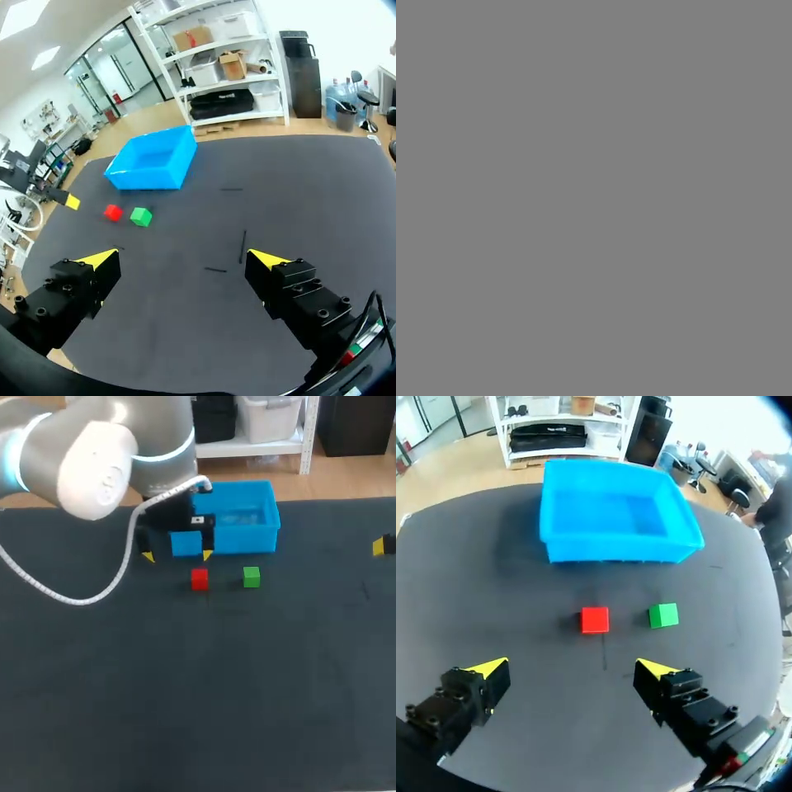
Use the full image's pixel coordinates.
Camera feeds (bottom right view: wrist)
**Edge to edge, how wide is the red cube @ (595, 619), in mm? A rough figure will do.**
About 34 mm.

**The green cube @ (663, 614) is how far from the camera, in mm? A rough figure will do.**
About 201 mm.

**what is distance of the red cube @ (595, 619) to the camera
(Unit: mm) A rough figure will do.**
About 198 mm.

